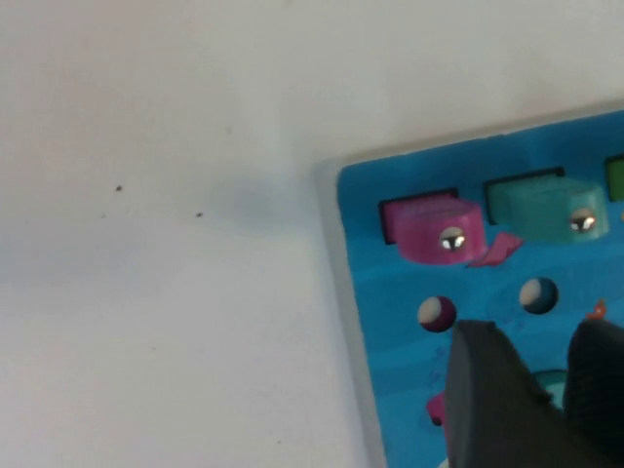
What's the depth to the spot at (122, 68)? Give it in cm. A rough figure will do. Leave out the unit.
18

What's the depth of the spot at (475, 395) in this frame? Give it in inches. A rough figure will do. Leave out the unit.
3

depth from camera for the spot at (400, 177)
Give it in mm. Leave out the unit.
179

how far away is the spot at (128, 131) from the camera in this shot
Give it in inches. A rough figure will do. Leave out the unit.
7

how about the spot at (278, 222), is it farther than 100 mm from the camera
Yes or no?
Yes

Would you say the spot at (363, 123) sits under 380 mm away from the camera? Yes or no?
Yes

